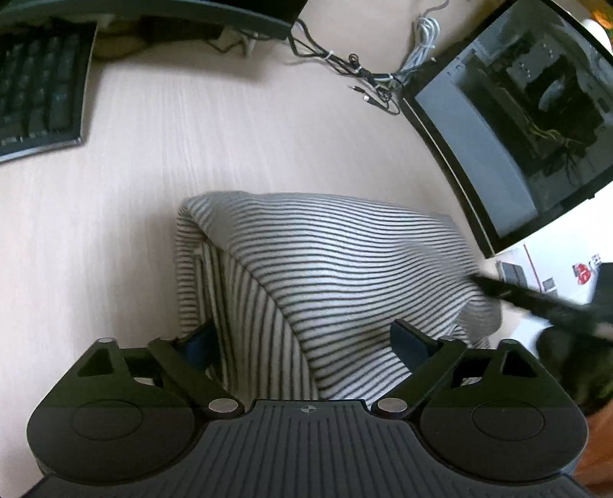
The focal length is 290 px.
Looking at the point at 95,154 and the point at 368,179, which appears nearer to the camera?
the point at 95,154

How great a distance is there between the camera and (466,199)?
448 millimetres

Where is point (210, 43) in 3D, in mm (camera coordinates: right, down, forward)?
(-134, -276, 286)

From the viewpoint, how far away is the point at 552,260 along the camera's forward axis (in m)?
0.440

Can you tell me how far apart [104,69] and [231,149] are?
17.7 centimetres

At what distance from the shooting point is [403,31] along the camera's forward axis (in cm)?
39.9

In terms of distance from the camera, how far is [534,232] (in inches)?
13.37

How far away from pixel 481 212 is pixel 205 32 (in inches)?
19.27

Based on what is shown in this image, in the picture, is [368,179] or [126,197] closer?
[126,197]

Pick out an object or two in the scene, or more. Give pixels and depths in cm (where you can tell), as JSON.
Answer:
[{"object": "garment", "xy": [345, 268]}, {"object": "computer case", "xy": [517, 126], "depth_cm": 34.0}, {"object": "cables", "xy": [356, 73]}, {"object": "keyboard", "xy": [38, 84]}]

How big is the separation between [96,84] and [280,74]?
23.7 cm

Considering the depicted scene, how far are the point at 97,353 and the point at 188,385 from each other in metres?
0.037

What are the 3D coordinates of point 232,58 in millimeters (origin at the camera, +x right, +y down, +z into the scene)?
(-104, -250, 297)

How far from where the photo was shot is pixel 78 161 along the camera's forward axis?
14.9 cm

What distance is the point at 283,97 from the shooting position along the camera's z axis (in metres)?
0.310

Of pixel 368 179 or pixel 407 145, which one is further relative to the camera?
pixel 407 145

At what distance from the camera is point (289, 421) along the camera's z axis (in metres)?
0.056

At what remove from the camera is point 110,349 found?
0.243 feet
